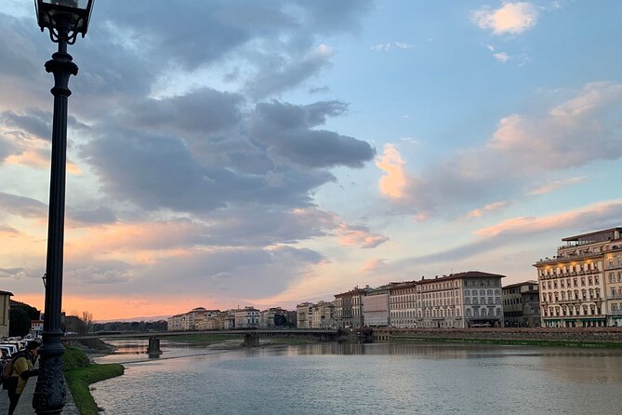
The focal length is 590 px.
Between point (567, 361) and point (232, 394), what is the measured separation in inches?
1478

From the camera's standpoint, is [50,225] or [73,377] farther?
[73,377]

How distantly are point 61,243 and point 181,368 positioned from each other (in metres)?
65.2

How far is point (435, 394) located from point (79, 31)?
123 feet

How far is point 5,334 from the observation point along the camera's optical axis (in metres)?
74.2

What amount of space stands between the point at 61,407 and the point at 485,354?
78.3 m

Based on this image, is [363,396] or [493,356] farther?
[493,356]

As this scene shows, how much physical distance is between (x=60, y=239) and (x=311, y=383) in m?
43.3

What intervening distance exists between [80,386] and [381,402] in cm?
1967

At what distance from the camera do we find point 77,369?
5388 cm

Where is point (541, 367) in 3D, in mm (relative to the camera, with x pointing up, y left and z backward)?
(-15170, -21937, -56094)

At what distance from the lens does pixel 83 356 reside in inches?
2462

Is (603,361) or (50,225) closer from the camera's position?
(50,225)

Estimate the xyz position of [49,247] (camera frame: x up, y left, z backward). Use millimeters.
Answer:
(-506, 3266, -7371)

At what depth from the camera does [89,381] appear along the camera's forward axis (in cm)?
4884

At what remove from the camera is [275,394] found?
136 ft

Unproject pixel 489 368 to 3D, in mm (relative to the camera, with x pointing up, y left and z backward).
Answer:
(-15565, -17324, -57219)

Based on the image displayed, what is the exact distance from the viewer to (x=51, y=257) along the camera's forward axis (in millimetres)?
7312

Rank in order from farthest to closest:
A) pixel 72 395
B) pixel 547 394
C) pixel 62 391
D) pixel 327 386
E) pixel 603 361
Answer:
pixel 603 361 > pixel 327 386 > pixel 547 394 > pixel 72 395 > pixel 62 391

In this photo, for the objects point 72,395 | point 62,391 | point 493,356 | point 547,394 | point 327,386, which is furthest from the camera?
point 493,356

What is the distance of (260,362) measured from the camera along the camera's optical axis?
252 feet

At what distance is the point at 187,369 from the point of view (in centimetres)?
6719

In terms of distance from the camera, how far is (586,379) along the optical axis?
44.5 metres
